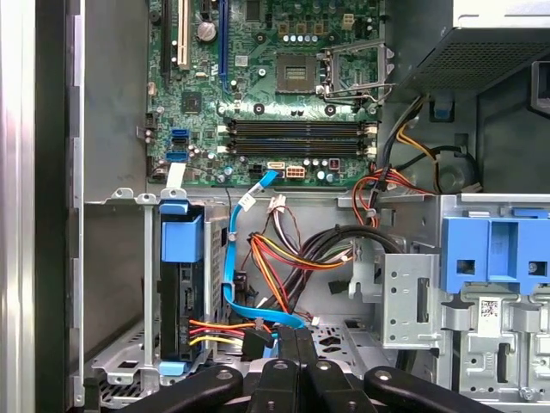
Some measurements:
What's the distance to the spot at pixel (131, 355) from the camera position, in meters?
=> Roughly 0.252 meters.
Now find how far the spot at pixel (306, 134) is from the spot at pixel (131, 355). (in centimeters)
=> Looks like 25.6 centimeters.
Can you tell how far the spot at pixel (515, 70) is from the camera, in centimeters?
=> Roughly 27.8 centimeters.
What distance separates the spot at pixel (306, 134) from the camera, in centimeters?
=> Somewhere near 35.5 centimeters.
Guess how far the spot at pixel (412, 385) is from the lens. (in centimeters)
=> Looks like 10.0 centimeters.
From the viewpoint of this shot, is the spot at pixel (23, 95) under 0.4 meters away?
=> yep
